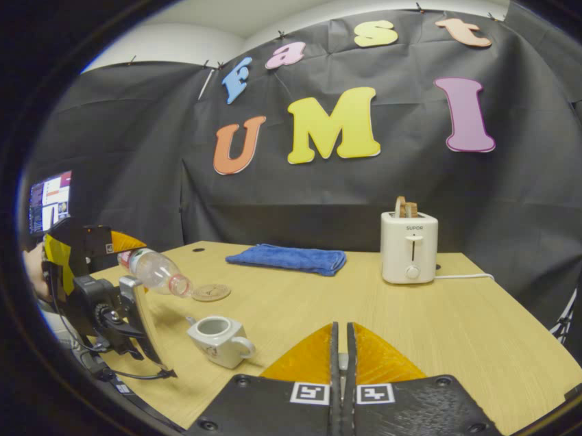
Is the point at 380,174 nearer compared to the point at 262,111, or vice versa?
the point at 380,174

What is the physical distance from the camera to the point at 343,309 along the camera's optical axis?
338mm

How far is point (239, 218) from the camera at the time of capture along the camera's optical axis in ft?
3.018

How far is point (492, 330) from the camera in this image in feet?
0.539

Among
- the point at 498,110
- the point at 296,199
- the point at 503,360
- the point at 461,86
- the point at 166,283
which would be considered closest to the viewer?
the point at 503,360

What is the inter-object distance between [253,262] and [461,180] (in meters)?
0.649

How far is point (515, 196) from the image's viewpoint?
1.139 ft

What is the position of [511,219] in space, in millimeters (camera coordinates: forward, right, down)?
(362, 583, -9)

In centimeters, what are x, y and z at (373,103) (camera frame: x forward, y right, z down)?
(57.7, 23.7, -42.9)

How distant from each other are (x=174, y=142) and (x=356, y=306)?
1266mm

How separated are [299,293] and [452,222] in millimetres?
476

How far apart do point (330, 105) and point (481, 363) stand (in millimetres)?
859

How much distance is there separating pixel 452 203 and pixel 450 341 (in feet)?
1.498

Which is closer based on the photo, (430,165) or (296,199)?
(430,165)

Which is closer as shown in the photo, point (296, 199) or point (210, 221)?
point (296, 199)

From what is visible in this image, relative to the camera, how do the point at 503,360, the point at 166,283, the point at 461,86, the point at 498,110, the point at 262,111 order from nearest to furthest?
the point at 503,360 < the point at 166,283 < the point at 498,110 < the point at 461,86 < the point at 262,111

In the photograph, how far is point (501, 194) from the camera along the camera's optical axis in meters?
0.378

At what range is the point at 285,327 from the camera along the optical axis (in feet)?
0.984

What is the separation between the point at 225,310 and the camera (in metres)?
0.364

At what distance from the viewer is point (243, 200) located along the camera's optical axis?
2.946 feet

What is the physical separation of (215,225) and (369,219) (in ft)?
2.352

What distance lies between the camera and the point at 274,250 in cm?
70.0

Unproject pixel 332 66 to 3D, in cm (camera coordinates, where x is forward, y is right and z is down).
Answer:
(66.3, 10.9, -68.9)
